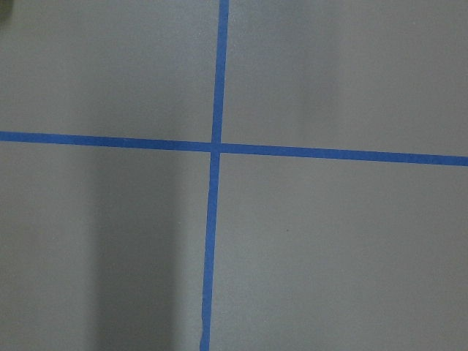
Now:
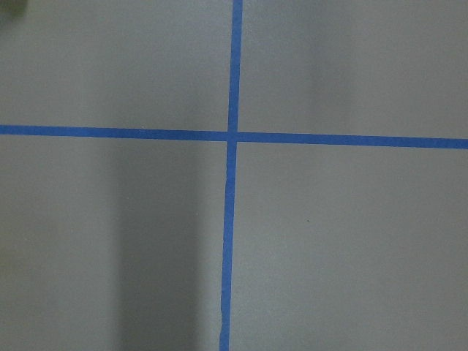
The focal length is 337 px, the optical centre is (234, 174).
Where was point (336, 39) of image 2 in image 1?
[317, 57]
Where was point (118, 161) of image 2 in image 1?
[102, 170]
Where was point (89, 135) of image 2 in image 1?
[73, 143]
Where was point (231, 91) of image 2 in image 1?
[215, 103]
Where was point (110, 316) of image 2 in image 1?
[91, 324]
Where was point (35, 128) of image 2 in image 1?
[17, 134]
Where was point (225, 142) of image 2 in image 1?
[209, 153]
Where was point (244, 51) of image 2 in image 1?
[229, 65]
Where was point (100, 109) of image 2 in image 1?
[84, 117]
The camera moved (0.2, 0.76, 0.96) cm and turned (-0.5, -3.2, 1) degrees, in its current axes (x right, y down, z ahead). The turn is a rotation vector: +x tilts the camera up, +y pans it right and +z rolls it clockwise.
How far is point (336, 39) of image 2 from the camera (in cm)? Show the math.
In image 1: (317, 57)
Lens distortion: small
Corrected for the turn = (317, 57) rotated by (0.5, 3.2, -1) degrees = (335, 50)
Shift in y = 50 - 39 = 11 px
Pixels from centre = 50 - 174 = -124 px
Depth = (focal length · move down - pixels from centre · move ahead) / shift = (337 · 0.76 - (-124) · 0.96) / 11 = (256.12 - (-119.04)) / 11 = 375.16 / 11 = 34.1 cm
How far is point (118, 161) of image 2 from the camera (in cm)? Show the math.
In image 1: (102, 170)
Lens distortion: small
Corrected for the turn = (102, 170) rotated by (0.5, 3.2, -1) degrees = (123, 169)
Shift in y = 169 - 161 = 8 px, too small to triangulate
Depth ≈ 35.3 cm
